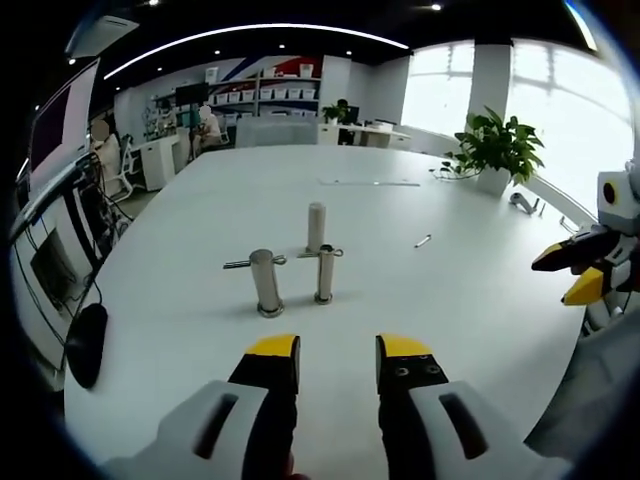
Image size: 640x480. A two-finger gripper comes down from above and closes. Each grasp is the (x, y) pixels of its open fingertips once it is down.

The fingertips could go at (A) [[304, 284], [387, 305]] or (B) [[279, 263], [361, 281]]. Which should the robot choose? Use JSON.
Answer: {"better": "B", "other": "slips"}

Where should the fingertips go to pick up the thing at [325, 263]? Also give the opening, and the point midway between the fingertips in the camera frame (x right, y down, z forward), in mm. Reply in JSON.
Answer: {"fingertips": [[281, 264], [357, 282]], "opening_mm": 73, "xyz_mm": [-14, 27, 193]}

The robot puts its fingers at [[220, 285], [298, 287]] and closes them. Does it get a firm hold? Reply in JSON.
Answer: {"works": true}

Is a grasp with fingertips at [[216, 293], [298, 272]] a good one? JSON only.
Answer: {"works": true}

